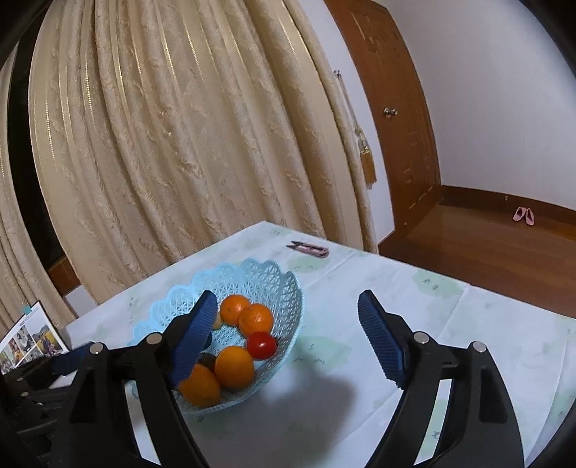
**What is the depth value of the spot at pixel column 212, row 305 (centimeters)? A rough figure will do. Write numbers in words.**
eleven centimetres

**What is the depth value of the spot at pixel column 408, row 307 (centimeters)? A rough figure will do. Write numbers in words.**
nineteen centimetres

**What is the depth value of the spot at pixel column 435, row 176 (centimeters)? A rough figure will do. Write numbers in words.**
one hundred seventy-three centimetres

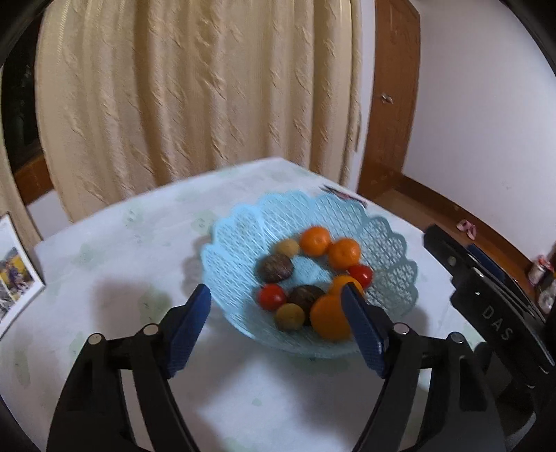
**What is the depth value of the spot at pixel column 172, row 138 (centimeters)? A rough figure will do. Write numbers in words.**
forty-eight centimetres

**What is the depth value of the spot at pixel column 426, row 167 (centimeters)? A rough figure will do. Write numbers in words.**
one hundred eighty centimetres

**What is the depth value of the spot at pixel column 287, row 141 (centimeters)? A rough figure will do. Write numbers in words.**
seventy-eight centimetres

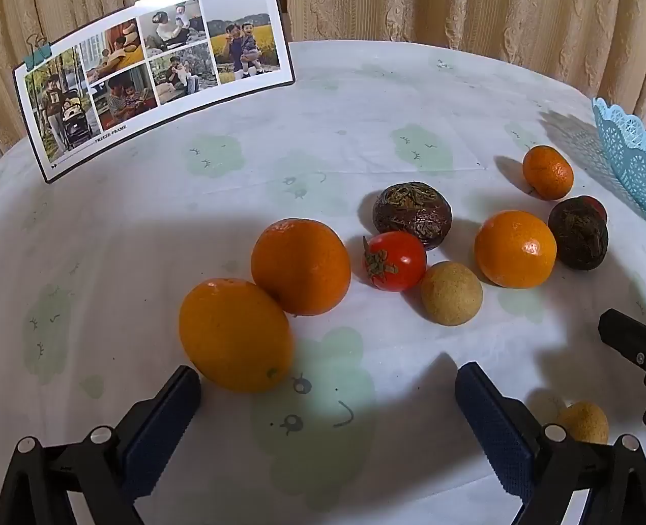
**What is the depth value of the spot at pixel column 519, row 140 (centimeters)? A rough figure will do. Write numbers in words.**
twenty-three centimetres

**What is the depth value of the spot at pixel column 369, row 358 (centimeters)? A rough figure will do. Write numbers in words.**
twelve centimetres

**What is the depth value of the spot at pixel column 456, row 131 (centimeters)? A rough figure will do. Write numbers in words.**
twenty-three centimetres

